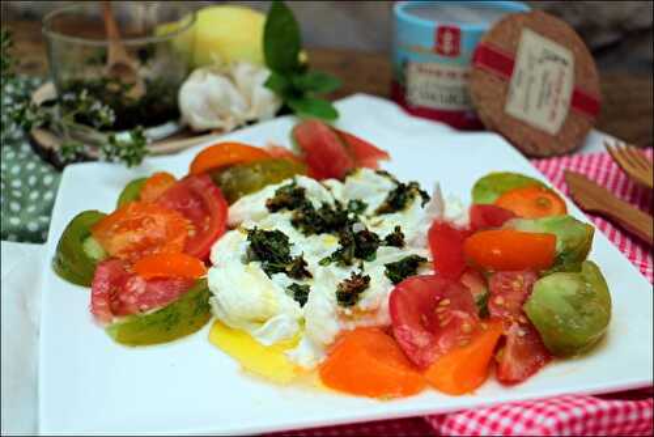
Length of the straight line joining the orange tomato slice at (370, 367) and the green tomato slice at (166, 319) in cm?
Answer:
9.6 centimeters
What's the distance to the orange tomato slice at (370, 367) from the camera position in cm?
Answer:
57.1 centimeters
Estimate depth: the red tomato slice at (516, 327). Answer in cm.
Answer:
59.1 centimeters
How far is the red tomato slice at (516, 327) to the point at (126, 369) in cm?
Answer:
16.5 centimeters
